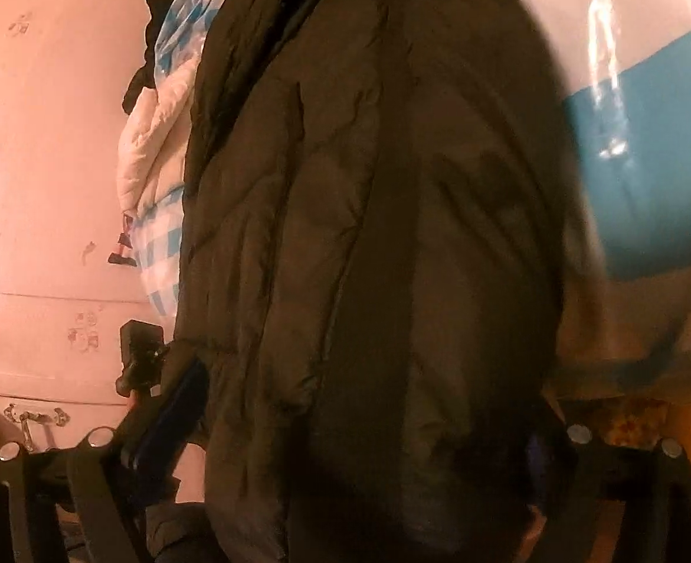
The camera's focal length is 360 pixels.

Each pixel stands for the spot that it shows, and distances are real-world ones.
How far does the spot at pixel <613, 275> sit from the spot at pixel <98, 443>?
14.2 centimetres
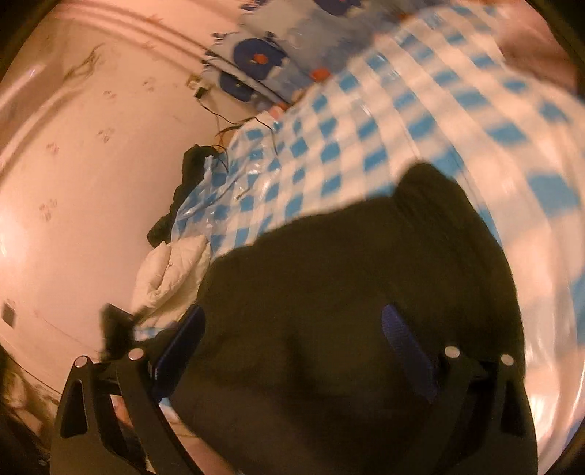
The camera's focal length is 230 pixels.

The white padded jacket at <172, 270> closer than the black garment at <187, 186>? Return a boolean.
true
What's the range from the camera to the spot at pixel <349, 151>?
46.4 centimetres
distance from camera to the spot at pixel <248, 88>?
87.8 centimetres
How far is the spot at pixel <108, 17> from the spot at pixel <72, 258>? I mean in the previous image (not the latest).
87.8 centimetres
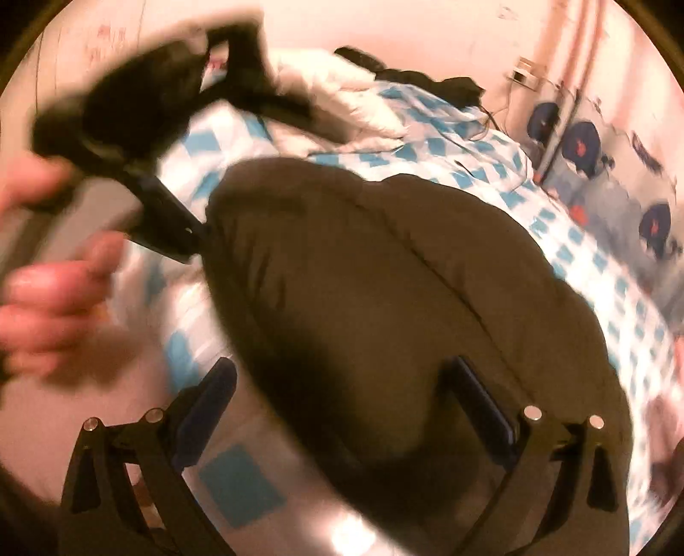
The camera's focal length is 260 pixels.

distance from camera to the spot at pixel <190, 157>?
30.0 centimetres
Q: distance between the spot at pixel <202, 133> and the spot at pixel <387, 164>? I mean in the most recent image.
36.4 centimetres
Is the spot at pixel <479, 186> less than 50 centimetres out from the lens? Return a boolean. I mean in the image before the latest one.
true
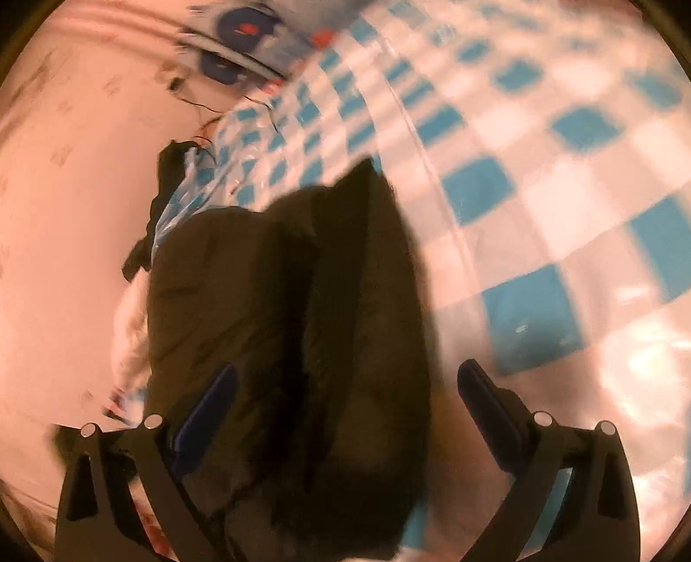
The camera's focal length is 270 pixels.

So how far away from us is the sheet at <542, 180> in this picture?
14.5 centimetres
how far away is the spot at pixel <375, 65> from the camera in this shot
40.5 centimetres
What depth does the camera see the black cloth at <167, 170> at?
62.7 centimetres
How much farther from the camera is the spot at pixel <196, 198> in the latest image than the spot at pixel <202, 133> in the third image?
32.1 centimetres
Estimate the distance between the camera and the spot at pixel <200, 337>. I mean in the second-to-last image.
19.4 centimetres
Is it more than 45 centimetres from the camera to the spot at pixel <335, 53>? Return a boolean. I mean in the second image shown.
true
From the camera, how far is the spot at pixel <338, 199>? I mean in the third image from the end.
41.4 centimetres
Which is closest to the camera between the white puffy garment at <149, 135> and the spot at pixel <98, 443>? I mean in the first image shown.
the spot at pixel <98, 443>
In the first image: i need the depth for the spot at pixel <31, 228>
74.1 centimetres
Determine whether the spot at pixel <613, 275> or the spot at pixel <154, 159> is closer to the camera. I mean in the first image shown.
the spot at pixel <613, 275>
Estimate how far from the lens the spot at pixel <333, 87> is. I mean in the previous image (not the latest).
31.5 centimetres
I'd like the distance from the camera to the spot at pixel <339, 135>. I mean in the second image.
51.2 centimetres
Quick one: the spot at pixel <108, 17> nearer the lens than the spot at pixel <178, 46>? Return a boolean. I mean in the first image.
false
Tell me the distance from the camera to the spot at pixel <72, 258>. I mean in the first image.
80.9 centimetres
